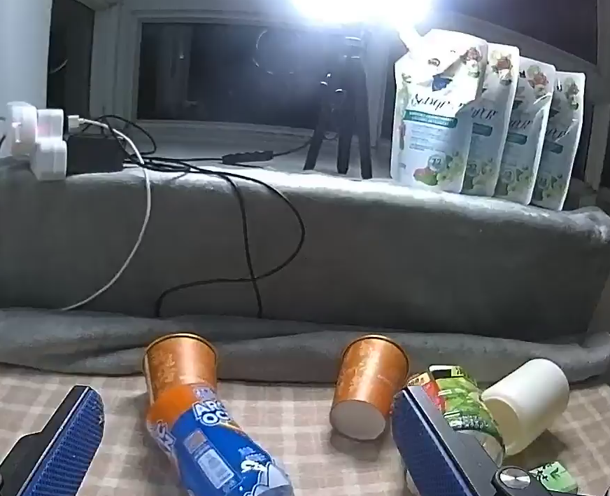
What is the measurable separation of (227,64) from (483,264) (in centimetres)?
92.9

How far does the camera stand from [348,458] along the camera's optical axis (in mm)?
347

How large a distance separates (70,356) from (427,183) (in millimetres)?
485

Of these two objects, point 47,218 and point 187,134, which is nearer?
point 47,218

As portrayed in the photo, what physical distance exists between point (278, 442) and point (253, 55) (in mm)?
1048

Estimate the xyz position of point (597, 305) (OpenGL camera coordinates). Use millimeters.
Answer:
(439, -76, -530)

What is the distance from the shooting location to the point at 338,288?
464mm

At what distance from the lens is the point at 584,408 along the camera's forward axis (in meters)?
0.428

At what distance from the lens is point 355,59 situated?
49.7cm

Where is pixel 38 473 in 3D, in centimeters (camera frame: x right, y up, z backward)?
(-5.3, -4.6, -6.6)

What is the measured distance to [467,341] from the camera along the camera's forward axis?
0.468 metres

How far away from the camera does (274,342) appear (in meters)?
0.434

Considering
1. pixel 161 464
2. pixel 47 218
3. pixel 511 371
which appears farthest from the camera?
pixel 511 371

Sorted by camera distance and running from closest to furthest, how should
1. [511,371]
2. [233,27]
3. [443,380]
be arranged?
[443,380] < [511,371] < [233,27]

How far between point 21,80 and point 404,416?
0.703 m

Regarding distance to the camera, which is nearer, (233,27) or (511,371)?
(511,371)

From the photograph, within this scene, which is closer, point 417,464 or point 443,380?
point 417,464

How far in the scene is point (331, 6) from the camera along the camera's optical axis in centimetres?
47.4

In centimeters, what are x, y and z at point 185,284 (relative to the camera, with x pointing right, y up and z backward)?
(-12.4, -3.8, -43.4)

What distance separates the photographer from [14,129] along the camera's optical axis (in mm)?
343

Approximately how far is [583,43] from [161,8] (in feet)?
4.516

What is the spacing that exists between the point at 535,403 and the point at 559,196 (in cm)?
38.7

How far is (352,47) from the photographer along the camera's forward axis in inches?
19.54
